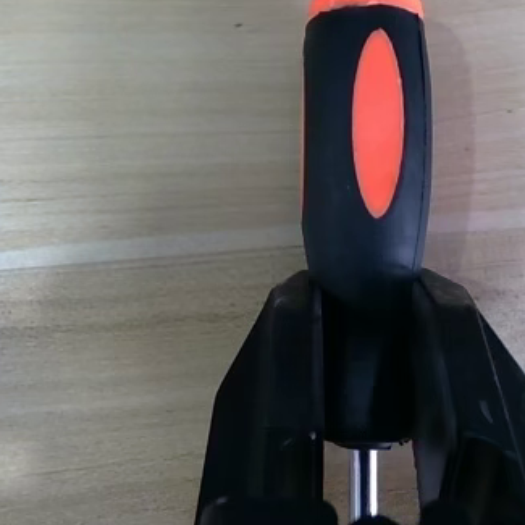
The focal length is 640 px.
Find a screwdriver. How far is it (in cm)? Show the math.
Location: (365, 134)
Edge pixels: (302, 142), (430, 142)
Span in pixels = 430 - 302 = 128 px
Real span: about 2.2 cm
Distance = focal length * real span / span in pixels = 640 * 2.2 / 128 = 11.0 cm
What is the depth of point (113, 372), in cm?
12.0
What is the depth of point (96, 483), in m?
0.117
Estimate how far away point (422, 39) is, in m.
0.109
